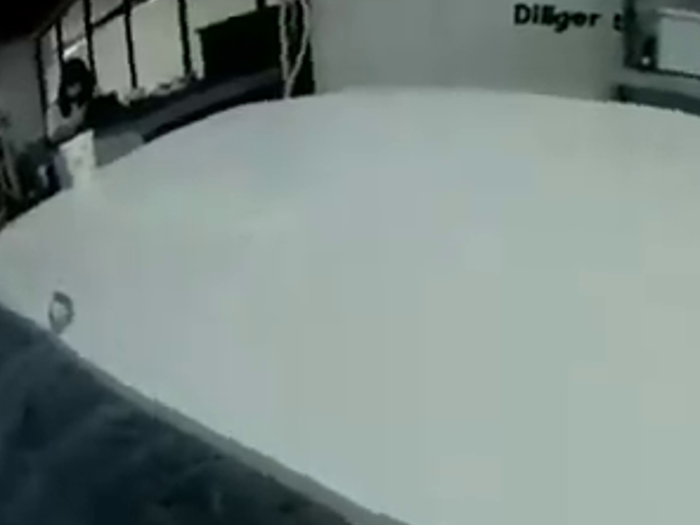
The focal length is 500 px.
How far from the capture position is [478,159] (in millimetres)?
439

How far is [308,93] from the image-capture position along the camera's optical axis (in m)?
2.956

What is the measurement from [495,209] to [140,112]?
2485mm

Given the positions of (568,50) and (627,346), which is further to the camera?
(568,50)

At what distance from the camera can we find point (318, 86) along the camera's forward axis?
116.67 inches

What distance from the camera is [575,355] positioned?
18.0 centimetres

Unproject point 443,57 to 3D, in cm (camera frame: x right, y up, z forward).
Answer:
(42.0, 112.9, 256.2)

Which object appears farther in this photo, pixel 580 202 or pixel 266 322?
pixel 580 202

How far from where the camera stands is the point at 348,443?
16.3 centimetres

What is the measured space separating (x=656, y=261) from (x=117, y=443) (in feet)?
0.923

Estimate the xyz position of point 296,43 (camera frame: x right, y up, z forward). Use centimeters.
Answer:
(-38.5, 124.2, 267.9)

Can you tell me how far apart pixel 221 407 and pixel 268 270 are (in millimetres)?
116

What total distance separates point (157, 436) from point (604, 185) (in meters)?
0.344

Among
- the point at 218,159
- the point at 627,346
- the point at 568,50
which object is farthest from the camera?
the point at 568,50

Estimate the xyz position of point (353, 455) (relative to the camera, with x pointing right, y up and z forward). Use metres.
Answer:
(-0.001, -0.063, 0.158)

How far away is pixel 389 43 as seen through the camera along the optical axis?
266.7cm

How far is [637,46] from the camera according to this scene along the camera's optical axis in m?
1.911

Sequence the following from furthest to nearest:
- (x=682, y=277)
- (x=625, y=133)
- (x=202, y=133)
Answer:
(x=202, y=133) > (x=625, y=133) > (x=682, y=277)

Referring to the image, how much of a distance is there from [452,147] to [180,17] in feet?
15.655

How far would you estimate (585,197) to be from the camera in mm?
330

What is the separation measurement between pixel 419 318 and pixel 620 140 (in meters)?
0.394

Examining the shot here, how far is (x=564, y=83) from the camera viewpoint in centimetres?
225.5

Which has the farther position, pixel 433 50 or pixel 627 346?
pixel 433 50
